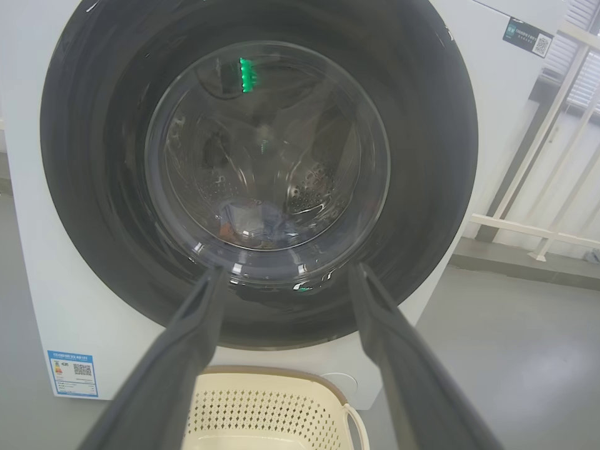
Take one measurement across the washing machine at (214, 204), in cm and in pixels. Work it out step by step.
True size: about 54.1 cm
Edges: (15, 204), (470, 204)
Size in the image = 470 - 15 = 455 px
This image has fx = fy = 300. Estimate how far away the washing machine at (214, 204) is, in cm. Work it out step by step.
Depth = focal length * true size / size in the image = 300 * 54.1 / 455 = 35.7 cm
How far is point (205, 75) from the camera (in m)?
0.323
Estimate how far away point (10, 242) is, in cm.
83.1
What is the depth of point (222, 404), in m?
0.504
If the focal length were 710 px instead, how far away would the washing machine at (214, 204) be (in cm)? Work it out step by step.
Depth = focal length * true size / size in the image = 710 * 54.1 / 455 = 84.4 cm
